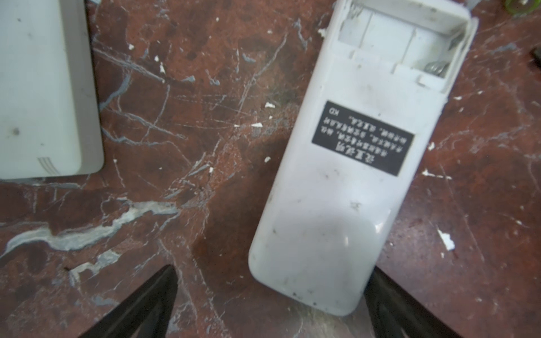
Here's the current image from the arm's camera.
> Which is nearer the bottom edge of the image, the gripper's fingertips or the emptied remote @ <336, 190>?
the gripper's fingertips
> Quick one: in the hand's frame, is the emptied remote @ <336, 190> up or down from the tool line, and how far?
1.8 inches up
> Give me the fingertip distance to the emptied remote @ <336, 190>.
2.1 inches
